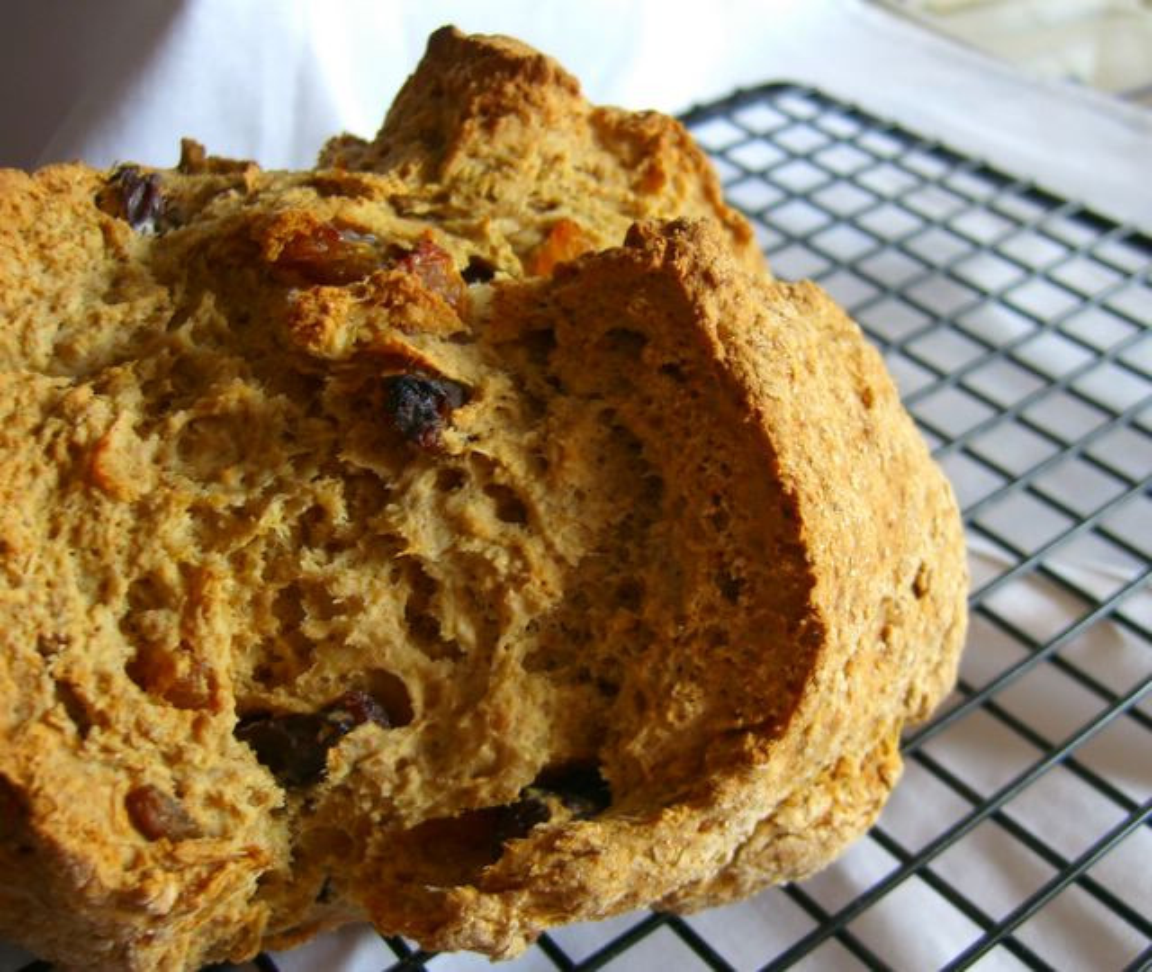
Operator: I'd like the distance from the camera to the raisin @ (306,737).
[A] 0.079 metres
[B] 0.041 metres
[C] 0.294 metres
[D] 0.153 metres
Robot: C
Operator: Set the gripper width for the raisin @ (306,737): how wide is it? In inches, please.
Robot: 0.4 inches
